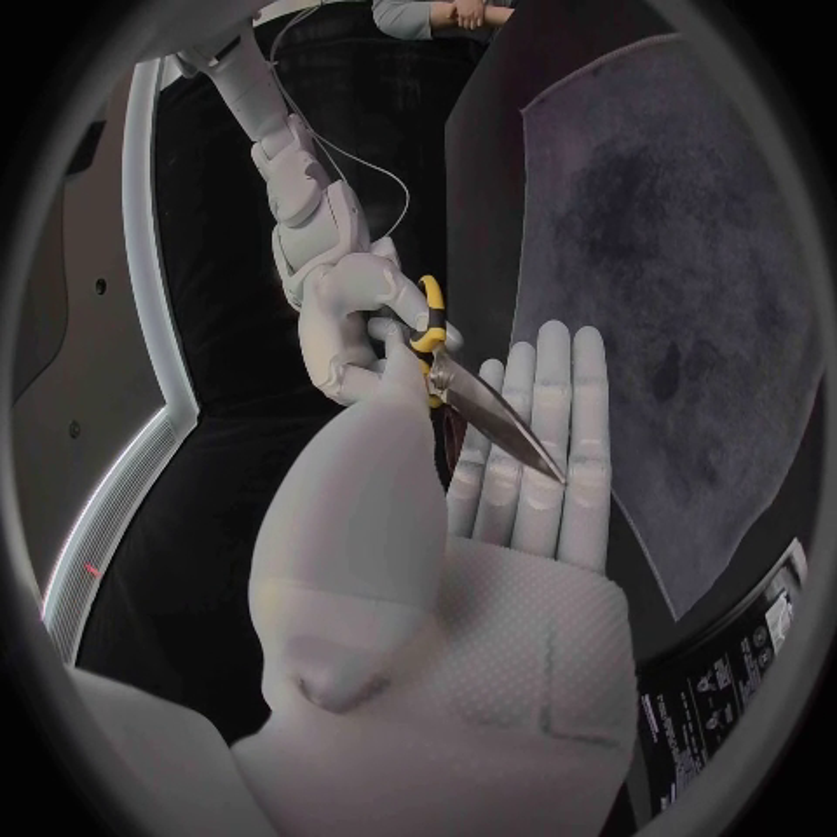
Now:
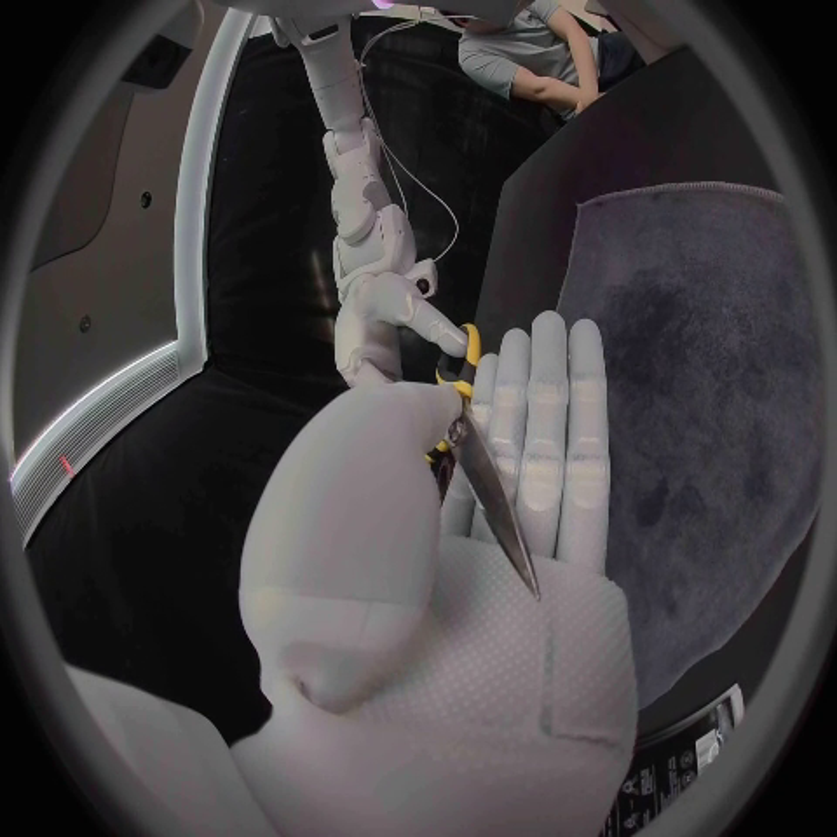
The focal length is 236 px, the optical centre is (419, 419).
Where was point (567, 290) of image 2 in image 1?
[530, 198]
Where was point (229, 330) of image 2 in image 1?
[213, 375]
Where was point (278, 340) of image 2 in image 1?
[262, 365]
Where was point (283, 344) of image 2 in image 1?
[268, 366]
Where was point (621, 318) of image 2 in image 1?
[590, 200]
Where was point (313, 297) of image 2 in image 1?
[285, 309]
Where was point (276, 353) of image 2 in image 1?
[263, 377]
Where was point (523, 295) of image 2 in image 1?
[489, 223]
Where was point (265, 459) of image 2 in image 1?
[277, 482]
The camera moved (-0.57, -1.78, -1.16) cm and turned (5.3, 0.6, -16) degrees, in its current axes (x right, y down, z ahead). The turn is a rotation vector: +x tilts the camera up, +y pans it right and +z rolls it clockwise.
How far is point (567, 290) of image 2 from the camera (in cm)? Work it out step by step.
In image 1: (530, 198)
Lens distortion: too large to triangulate
Depth ~ 25.8 cm
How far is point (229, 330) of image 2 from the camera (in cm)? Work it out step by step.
In image 1: (213, 375)
Lens distortion: too large to triangulate
Depth ~ 117.4 cm
